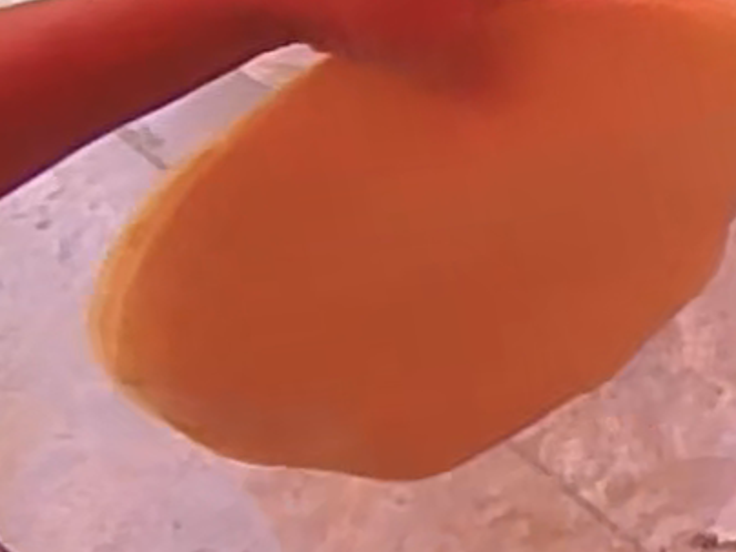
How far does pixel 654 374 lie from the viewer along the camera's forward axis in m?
1.420

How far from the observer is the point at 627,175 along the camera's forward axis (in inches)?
24.11

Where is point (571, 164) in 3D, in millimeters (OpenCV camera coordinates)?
(90, -49, 593)

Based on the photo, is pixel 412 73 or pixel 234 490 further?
pixel 234 490

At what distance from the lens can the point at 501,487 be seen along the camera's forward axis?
4.511 feet

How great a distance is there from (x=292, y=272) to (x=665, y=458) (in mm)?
872

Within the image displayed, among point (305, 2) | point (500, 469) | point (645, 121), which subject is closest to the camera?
point (305, 2)

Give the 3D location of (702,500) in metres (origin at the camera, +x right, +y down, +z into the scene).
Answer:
(0.337, 0.226, 1.354)

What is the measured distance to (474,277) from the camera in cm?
62.8

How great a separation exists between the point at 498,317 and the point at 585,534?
74.6 centimetres

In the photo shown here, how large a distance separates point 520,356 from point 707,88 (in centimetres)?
18.7

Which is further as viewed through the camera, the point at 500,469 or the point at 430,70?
the point at 500,469

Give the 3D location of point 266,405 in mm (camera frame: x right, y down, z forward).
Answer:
(-50, 64, 681)

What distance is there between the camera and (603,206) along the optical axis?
2.048ft

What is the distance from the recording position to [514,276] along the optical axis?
0.641 m

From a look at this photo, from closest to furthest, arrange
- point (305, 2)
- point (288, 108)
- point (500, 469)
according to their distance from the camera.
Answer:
point (305, 2) < point (288, 108) < point (500, 469)

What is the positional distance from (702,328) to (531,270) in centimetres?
84.0

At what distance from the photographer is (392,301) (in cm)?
61.8

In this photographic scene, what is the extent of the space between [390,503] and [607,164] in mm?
841

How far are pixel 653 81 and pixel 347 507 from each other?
894 mm

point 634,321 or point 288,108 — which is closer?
point 288,108

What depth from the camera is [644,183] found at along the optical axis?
0.621 m

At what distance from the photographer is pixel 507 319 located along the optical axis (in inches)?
26.37
